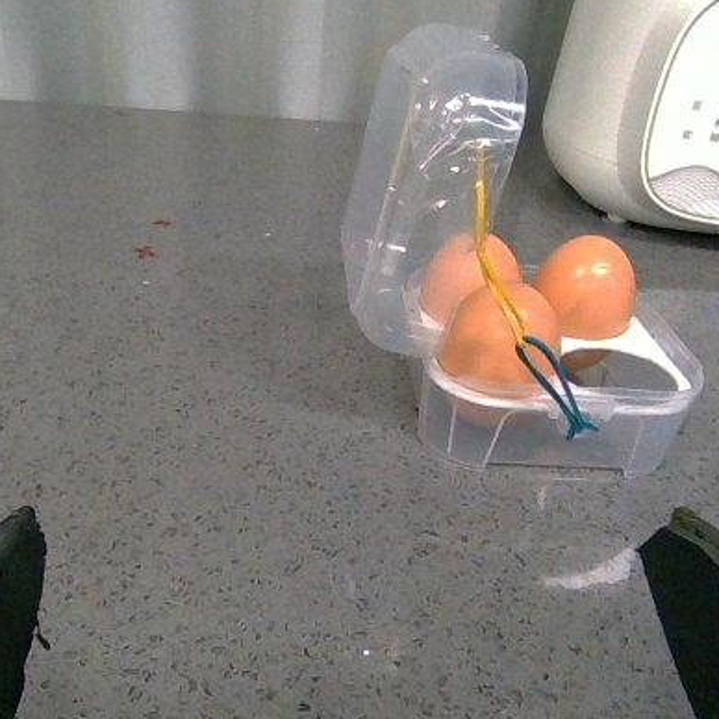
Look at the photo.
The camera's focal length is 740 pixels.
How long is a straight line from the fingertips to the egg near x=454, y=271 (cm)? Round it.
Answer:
19 cm
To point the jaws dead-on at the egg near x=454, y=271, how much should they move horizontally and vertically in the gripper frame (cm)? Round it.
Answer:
6 cm to the right / 3 cm down
